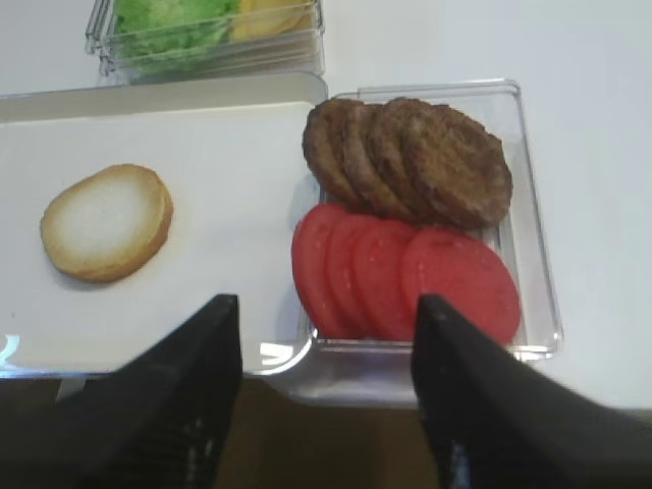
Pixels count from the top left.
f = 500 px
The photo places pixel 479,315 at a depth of 0.29 meters.
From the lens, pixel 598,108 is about 0.39 meters away.
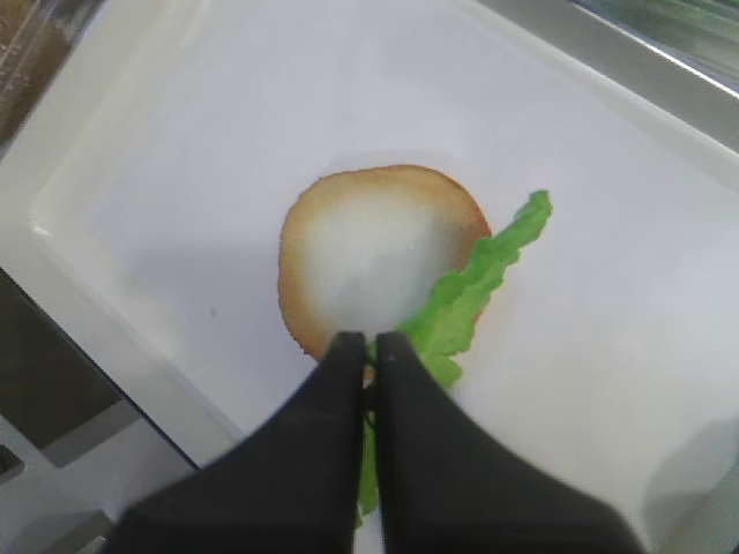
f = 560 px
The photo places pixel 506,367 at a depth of 0.24 meters.
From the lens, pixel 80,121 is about 0.31 meters away.
